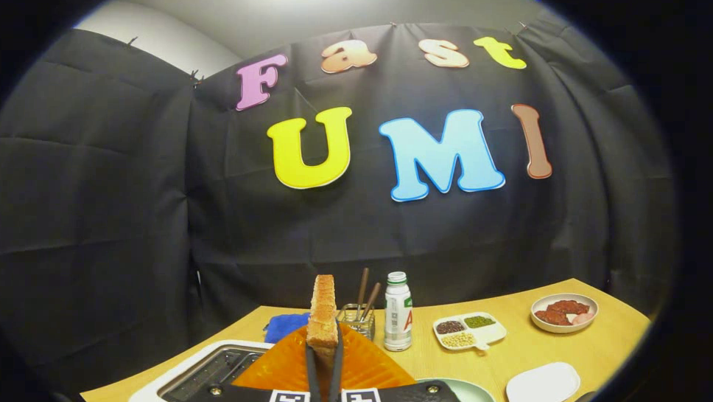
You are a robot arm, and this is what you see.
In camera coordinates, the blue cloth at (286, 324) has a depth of 47 cm.
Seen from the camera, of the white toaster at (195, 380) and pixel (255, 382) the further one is the white toaster at (195, 380).
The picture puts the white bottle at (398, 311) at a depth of 42 cm.
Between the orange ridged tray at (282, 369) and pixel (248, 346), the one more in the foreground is the orange ridged tray at (282, 369).
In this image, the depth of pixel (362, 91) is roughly 76 cm.
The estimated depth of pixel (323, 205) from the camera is 75 cm.
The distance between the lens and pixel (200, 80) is 94 cm.
